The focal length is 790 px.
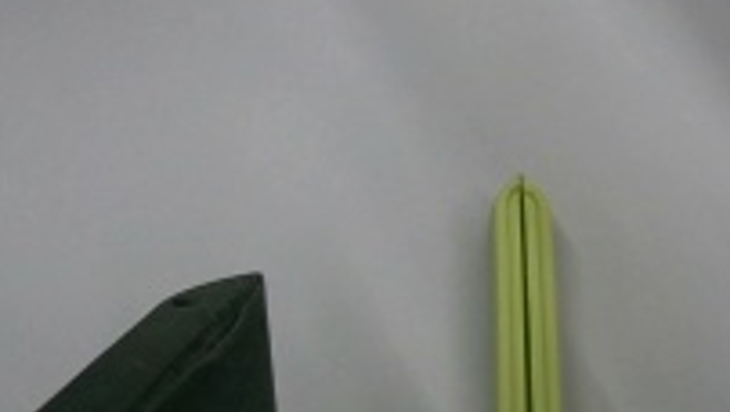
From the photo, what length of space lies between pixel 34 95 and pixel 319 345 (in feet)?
0.257

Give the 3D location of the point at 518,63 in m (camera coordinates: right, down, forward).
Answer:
(0.033, -0.030, 0.168)

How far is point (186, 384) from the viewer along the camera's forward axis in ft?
0.249

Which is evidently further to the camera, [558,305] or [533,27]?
[533,27]

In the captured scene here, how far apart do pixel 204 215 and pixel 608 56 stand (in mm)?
90

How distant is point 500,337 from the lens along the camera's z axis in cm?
13.4

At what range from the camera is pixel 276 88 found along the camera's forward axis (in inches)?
6.65

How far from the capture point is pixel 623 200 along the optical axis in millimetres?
151

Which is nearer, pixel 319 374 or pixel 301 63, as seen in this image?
pixel 319 374

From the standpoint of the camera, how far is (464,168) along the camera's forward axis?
0.516 ft

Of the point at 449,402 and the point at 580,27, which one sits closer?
the point at 449,402

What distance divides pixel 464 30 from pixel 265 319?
3.85 inches

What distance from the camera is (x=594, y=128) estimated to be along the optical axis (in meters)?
0.159

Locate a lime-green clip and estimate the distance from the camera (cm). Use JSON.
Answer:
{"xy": [529, 363], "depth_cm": 13.3}

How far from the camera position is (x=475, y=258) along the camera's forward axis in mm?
149

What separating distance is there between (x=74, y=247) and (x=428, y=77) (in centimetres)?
7.6

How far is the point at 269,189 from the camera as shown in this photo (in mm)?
159

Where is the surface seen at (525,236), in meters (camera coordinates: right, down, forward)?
(0.030, 0.006, 0.143)
